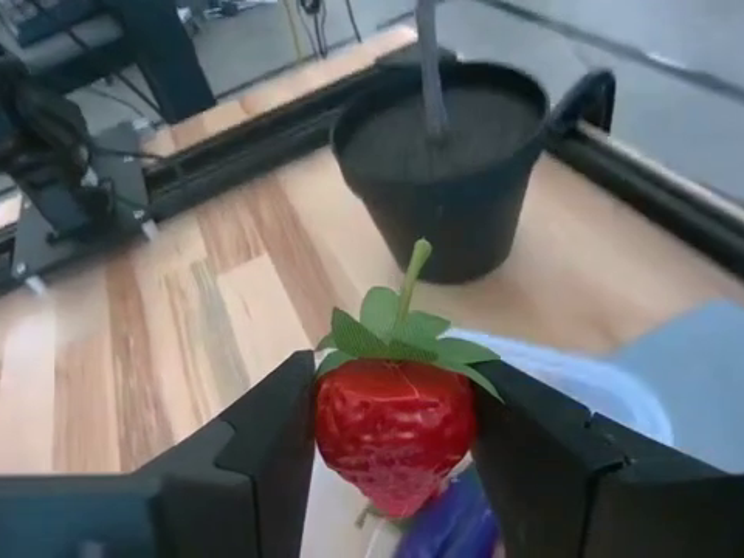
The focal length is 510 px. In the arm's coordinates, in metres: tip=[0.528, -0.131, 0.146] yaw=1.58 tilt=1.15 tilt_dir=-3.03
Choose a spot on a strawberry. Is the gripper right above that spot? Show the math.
Strawberry: pixel (396, 423)
Spot straight below the gripper: (391, 367)
Offset right in the image ≈ 0.001 m
Offset up in the image ≈ -0.020 m
Image right, in the arm's axes = (cos(yaw), sin(yaw)) = (cos(1.58), sin(1.58)) = (-0.009, 1.000)
Image up, in the arm's axes = (-sin(yaw), cos(yaw)) = (-1.000, -0.009)
Move = offset right · image right + offset up · image up = 0.001 · (-0.009, 1.000) + (-0.020) · (-1.000, -0.009) = (0.020, 0.001) m
Target = tip + move = (0.528, -0.131) + (0.020, 0.001) = (0.548, -0.130) m
Distance to move = √(0.020² + 0.001²) = 0.02002 m
Lined up (within 0.02 m)? 0.02002 ≥ 0.02, so no
